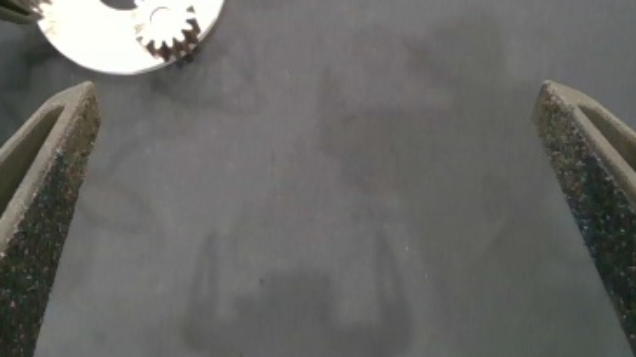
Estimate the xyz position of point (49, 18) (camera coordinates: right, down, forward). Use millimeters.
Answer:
(-183, -109, 362)

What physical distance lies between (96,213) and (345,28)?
20.2cm

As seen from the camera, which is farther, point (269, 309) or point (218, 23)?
point (218, 23)

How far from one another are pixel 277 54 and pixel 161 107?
85 millimetres

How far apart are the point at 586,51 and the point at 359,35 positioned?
14.5 cm

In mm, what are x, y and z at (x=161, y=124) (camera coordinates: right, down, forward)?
(-103, -35, 361)

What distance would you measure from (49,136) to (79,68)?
299 millimetres

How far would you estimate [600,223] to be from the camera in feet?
0.345

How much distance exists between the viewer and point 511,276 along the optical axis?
35.6 centimetres

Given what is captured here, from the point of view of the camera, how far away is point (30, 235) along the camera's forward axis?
0.284ft

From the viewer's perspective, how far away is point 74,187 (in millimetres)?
107

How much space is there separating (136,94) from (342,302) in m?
0.187

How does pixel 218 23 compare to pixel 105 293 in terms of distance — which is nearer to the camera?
pixel 105 293

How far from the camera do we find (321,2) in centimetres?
37.5

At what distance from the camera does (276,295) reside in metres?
0.350

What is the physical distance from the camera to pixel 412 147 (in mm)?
364

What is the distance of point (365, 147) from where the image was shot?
0.363m

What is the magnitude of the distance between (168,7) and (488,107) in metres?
0.214

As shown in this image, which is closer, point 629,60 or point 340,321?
point 340,321

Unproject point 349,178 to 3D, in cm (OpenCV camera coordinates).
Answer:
(1.9, -0.1, 36.1)

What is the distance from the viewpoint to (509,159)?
0.365 metres
